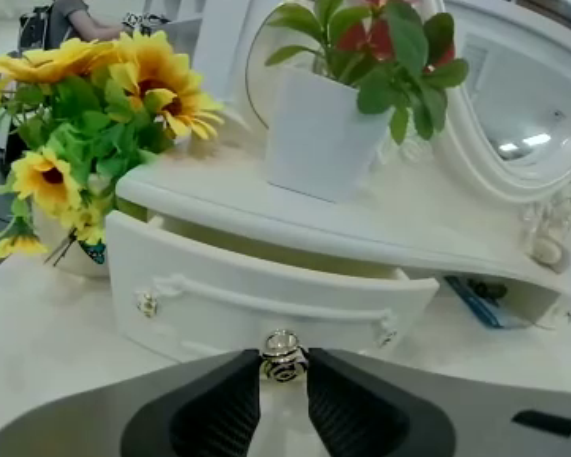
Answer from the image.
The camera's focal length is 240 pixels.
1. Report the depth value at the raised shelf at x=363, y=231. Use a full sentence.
Measured from the camera, the raised shelf at x=363, y=231 is 0.131 m away.
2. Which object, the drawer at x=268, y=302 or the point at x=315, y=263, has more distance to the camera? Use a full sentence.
Comparing the drawer at x=268, y=302 with the point at x=315, y=263, the object at greater depth is the point at x=315, y=263.
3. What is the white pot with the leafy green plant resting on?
It is resting on the white shelf above the drawer.
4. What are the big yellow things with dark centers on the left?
Sunflowers
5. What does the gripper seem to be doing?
Opening or closing a drawer
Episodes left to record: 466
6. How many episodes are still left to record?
466 episodes
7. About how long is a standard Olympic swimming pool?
An Olympic swimming pool is about 50 meters long.
